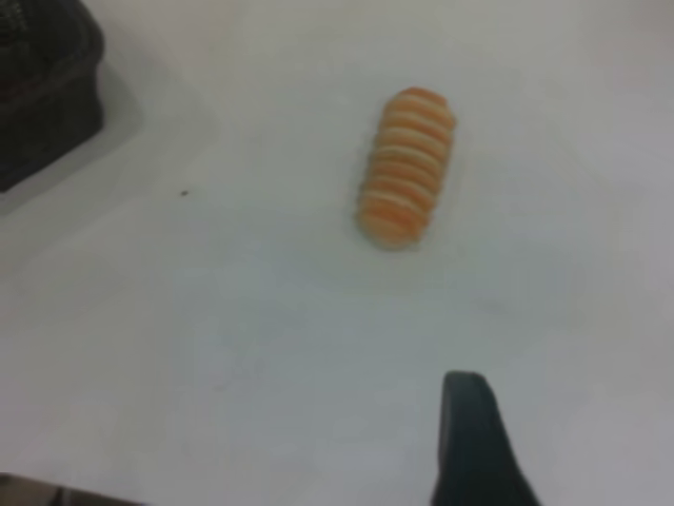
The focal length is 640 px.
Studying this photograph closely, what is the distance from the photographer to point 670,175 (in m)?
0.544

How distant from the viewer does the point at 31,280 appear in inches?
20.33

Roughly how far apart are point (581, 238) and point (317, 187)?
22.0cm

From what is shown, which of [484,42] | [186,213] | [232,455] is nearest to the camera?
[232,455]

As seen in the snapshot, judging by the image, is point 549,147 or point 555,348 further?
point 549,147

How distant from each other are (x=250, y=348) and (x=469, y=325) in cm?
16.8

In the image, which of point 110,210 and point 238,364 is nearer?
point 238,364

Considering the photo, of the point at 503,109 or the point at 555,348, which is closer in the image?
the point at 555,348

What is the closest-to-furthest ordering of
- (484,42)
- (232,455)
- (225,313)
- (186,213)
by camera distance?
1. (232,455)
2. (225,313)
3. (186,213)
4. (484,42)

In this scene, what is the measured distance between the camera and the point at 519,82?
1.944 ft

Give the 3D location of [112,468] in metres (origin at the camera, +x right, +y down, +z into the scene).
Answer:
(-0.154, 0.147, 0.453)

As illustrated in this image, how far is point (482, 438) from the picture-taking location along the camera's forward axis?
98 mm

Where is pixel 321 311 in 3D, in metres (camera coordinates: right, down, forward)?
(-0.008, 0.042, 0.499)

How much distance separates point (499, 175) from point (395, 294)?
144mm

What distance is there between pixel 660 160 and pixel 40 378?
1.742 ft

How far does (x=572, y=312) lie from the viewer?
0.493 m

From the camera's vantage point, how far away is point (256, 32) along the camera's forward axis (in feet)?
2.056

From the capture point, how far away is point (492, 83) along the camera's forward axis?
23.34 inches

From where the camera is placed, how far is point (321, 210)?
1.766ft

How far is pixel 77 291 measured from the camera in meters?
0.511

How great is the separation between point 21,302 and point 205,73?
26.2 centimetres

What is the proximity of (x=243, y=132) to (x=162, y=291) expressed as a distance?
164 millimetres

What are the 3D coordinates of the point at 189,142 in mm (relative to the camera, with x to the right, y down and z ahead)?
(-127, -103, 572)
